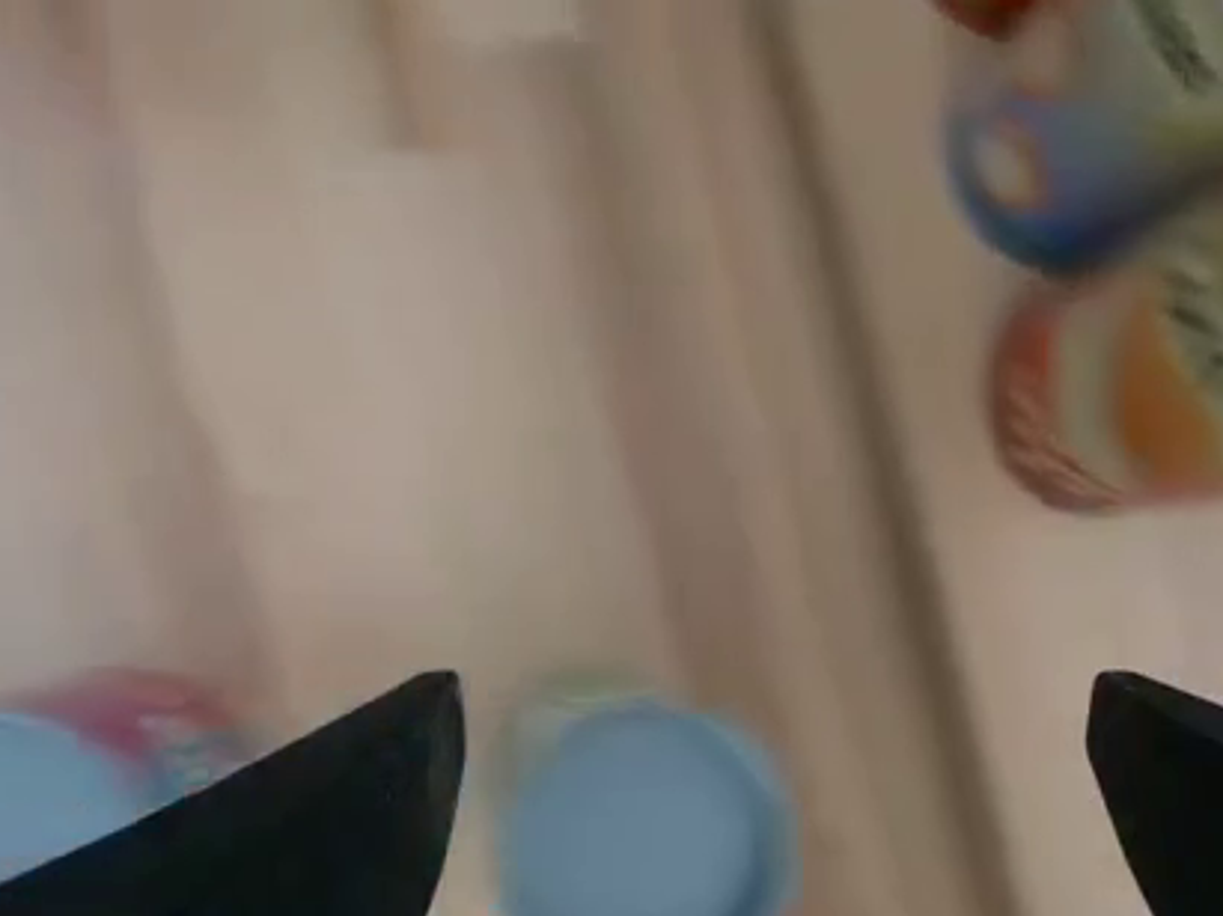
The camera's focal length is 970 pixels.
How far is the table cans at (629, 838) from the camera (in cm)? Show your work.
True size ≈ 6.2 cm
Endpoints: (495, 838), (793, 838)
Size in pixels = 793 - 495 = 298 px
Distance = focal length · true size / size in pixels = 970 · 6.2 / 298 = 20.2 cm
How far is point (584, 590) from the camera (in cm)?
28.0
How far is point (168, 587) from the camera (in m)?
0.252
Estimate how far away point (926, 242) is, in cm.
26.6
